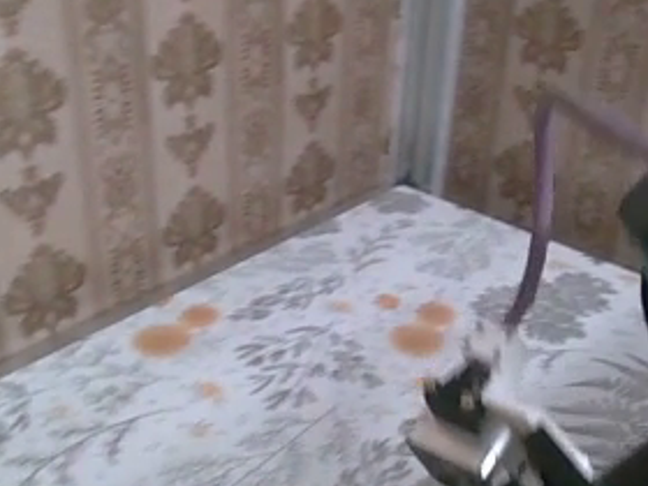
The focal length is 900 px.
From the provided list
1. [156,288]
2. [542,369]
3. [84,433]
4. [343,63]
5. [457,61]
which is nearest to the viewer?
[84,433]

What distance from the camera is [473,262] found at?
75.7cm

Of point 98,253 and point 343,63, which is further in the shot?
point 343,63

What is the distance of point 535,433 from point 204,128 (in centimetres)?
49.0

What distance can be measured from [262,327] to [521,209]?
0.347 metres

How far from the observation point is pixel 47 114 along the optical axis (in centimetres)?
60.3

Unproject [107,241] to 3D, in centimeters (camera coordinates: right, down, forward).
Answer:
(-16.1, 0.0, 67.9)

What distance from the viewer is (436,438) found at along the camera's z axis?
336 mm

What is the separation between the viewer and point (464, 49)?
2.862 ft

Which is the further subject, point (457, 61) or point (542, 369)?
point (457, 61)

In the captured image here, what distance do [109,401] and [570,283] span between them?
378 millimetres

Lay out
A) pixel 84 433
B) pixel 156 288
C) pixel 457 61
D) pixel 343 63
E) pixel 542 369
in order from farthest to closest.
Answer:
1. pixel 457 61
2. pixel 343 63
3. pixel 156 288
4. pixel 542 369
5. pixel 84 433

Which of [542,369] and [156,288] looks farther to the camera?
[156,288]

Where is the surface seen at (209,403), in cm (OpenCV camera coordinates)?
(-7.3, 10.3, 57.3)

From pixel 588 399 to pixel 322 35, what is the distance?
384 millimetres

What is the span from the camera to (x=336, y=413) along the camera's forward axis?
57.0 cm

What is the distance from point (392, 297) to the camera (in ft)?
2.298

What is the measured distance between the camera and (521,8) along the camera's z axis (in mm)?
817

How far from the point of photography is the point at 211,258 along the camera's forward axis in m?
0.772

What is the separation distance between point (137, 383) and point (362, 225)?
0.942 ft

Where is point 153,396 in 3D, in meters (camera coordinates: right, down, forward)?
(-0.109, 0.099, 0.578)

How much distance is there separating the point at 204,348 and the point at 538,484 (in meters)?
0.381

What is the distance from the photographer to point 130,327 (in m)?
0.649
